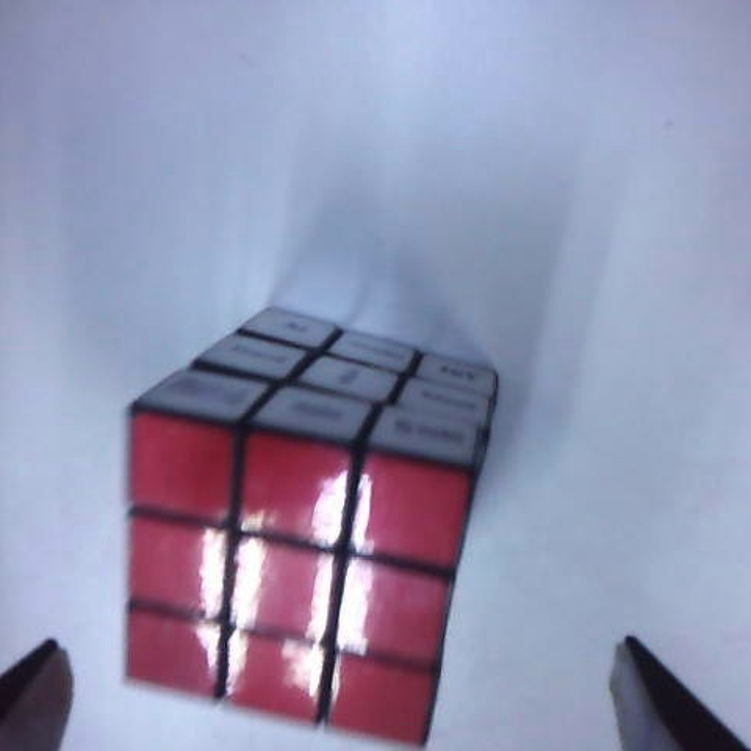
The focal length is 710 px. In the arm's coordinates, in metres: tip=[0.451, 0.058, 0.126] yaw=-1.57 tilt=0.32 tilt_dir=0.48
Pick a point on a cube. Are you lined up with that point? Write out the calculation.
Cube: pixel (302, 465)
Spot straight below the gripper: (379, 557)
Offset right in the image ≈ -0.013 m
Offset up in the image ≈ 0.016 m
Image right, in the arm's axes = (cos(yaw), sin(yaw)) = (cos(-1.57), sin(-1.57)) = (0.001, -1.000)
Image up, in the arm's axes = (-sin(yaw), cos(yaw)) = (1.000, 0.001)
Move = offset right × image right + offset up × image up = -0.013 × (0.001, -1.000) + 0.016 × (1.000, 0.001) = (0.016, 0.013) m
Goal = tip + move = (0.451, 0.058) + (0.016, 0.013) = (0.467, 0.071) m
Distance to move = √(0.016² + 0.013²) = 0.021 m
Lined up (within 0.02 m)? 0.021 ≥ 0.02, so no
